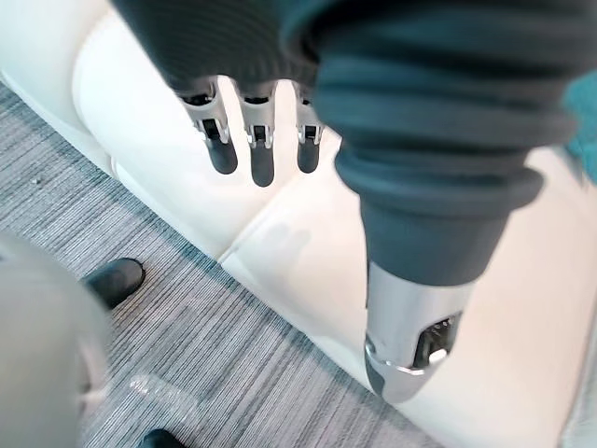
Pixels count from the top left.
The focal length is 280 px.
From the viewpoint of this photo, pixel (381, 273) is 0.068 meters away.
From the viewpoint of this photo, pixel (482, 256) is 0.061 meters away.
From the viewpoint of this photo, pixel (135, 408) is 0.524 meters away.
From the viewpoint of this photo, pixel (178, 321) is 0.566 meters away.
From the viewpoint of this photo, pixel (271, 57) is 0.066 meters away.
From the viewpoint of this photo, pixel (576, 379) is 0.248 meters away.
